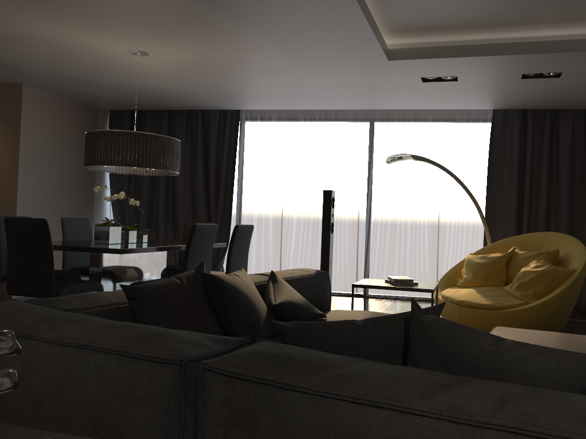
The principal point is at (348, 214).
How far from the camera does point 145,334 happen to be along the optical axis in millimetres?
1318

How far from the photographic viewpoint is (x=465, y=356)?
1.18 m

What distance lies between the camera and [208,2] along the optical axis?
11.4 ft

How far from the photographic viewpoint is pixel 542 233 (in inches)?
199

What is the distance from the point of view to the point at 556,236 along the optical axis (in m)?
4.85

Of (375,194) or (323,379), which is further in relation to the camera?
(375,194)

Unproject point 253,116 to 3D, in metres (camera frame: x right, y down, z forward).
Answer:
(-1.36, -1.40, 7.22)

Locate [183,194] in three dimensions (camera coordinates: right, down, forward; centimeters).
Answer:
(-235, -29, 721)

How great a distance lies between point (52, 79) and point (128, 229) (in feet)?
7.92

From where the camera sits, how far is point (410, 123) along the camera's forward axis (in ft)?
22.6

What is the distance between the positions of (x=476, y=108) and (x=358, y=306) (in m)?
2.86

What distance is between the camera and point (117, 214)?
24.3 feet

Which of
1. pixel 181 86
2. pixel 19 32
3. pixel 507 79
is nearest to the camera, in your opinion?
pixel 19 32

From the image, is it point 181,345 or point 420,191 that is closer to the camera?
point 181,345

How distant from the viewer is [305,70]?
194 inches

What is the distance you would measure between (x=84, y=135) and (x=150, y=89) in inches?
65.8

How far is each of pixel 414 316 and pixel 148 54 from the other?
14.1 feet

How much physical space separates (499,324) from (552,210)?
276 cm

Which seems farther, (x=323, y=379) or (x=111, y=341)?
(x=111, y=341)

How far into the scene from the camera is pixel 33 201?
19.9 ft

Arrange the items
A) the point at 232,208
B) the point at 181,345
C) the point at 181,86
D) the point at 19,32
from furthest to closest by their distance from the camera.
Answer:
the point at 232,208
the point at 181,86
the point at 19,32
the point at 181,345

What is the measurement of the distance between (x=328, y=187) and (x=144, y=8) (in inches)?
148

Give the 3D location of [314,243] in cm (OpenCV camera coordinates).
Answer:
(-48, 40, 707)
